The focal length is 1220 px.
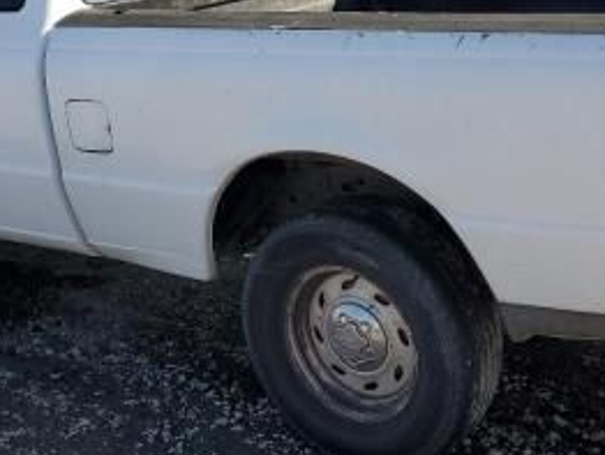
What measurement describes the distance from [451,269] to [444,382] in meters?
0.32

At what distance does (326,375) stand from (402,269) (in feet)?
1.90

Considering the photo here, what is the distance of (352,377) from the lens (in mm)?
3741

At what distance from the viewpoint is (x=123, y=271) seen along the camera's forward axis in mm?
5471

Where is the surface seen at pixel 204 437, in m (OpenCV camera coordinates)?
(-0.32, 0.67, 3.98)

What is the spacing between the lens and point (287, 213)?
4.02m

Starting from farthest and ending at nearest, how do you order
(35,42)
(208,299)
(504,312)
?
(208,299) > (35,42) > (504,312)

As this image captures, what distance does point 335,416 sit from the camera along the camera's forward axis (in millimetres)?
3754

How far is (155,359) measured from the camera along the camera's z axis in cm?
457

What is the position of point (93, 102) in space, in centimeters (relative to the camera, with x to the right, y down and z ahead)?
(-68, -40, 390)

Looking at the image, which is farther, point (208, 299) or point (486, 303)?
point (208, 299)

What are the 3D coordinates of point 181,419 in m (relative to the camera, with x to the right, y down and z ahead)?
(-0.40, 0.64, 4.11)

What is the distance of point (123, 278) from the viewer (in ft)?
17.7

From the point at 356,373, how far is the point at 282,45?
1.03 meters

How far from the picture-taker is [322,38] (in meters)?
3.33

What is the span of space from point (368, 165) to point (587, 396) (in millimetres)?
1239

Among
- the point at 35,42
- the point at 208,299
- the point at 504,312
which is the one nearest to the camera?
the point at 504,312

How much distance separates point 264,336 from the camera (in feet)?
12.5

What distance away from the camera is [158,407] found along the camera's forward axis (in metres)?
4.21

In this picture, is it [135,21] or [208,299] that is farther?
[208,299]

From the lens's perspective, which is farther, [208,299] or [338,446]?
[208,299]

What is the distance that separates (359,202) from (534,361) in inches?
44.6

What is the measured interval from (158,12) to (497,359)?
58.8 inches
